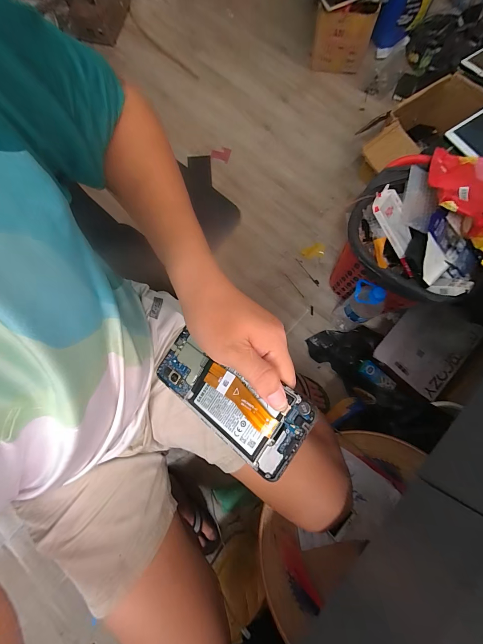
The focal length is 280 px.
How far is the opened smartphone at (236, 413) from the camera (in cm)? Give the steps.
Edge pixels: (162, 360), (299, 448)
Real size parallel to the image plane ≈ 15.3 cm
Size in pixels = √((299 − 162)² + (448 − 360)²) = 163 px
Depth = focal length × real size / size in pixels = 280 × 15.3 / 163 = 26.3 cm
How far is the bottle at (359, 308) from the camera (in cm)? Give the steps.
Edge pixels: (379, 286), (342, 331)
Real size parallel to the image plane ≈ 17.1 cm
Size in pixels = √((379 − 342)² + (331 − 286)²) = 58 px
Depth = focal length × real size / size in pixels = 280 × 17.1 / 58 = 82.6 cm
